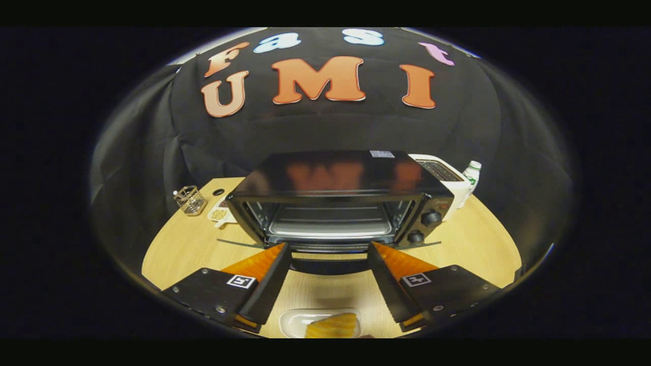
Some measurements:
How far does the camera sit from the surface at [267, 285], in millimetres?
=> Roughly 74 millimetres.
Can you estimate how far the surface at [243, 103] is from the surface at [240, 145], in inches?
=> Roughly 9.9 inches.
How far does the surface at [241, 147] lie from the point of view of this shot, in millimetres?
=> Roughly 672 millimetres.
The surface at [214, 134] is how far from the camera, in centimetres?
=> Roughly 59.1 centimetres.
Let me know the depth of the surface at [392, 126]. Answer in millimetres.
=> Roughly 503 millimetres.
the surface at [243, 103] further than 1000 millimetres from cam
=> No.
